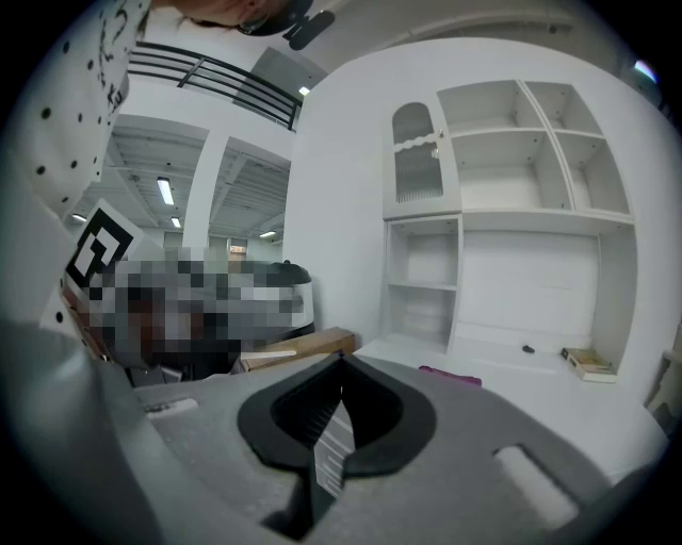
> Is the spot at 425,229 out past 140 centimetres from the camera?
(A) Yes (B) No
(B) No
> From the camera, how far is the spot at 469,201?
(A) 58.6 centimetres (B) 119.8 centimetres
(A) 58.6 centimetres
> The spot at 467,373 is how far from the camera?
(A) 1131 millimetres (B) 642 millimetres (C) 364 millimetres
(C) 364 millimetres
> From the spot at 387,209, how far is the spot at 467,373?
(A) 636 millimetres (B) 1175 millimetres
(A) 636 millimetres
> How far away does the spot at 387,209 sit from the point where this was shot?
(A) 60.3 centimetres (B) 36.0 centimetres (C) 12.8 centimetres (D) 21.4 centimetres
(A) 60.3 centimetres
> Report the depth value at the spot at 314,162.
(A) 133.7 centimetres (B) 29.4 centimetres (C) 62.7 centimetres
(A) 133.7 centimetres
